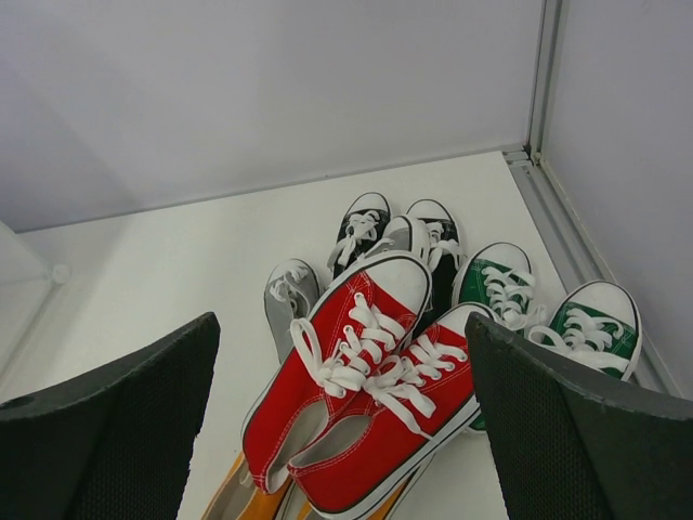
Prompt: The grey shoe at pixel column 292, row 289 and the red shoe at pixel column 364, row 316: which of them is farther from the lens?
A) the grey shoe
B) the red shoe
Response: A

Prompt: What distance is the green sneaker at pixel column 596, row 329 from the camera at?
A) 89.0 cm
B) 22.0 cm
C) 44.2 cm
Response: C

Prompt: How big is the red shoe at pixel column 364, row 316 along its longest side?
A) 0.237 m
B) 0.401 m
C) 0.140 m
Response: A

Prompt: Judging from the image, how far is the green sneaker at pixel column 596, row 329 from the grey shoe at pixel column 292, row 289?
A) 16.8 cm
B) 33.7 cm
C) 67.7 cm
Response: B

